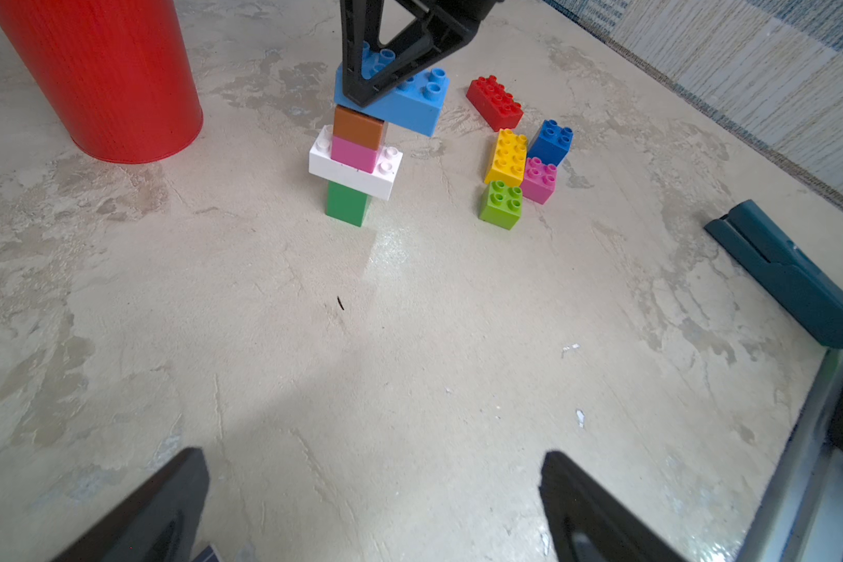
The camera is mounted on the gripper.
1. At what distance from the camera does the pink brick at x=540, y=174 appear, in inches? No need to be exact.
The camera is 14in from the pink brick at x=540, y=174.
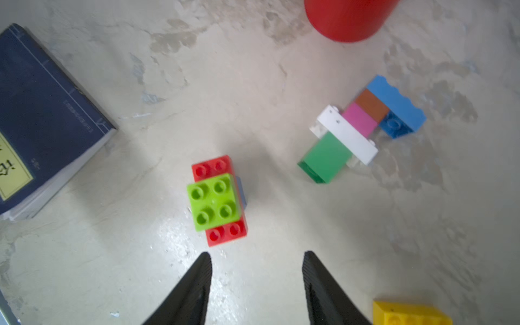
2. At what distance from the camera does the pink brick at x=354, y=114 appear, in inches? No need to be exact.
The camera is 7in from the pink brick at x=354, y=114.
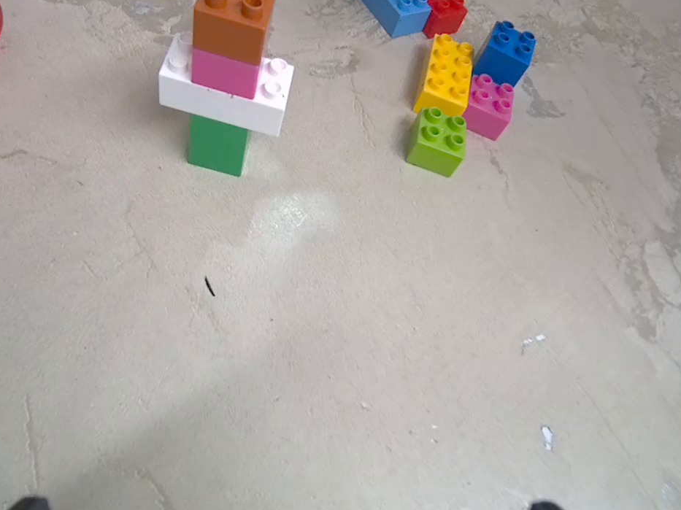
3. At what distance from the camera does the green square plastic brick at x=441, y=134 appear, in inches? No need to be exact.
The camera is 12in from the green square plastic brick at x=441, y=134.
